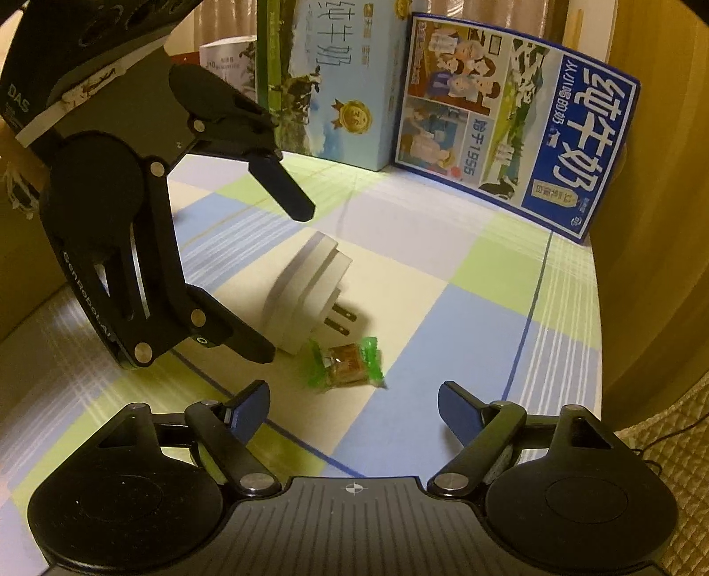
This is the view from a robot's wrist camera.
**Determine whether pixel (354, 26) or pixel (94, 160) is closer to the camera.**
pixel (94, 160)

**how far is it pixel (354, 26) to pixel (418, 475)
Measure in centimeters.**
44.9

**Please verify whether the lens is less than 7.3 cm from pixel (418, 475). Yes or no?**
No

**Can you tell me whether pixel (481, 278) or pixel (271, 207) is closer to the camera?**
pixel (481, 278)

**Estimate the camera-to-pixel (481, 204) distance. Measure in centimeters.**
38.7

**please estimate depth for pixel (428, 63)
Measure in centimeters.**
32.3

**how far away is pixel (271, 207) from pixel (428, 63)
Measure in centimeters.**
26.7

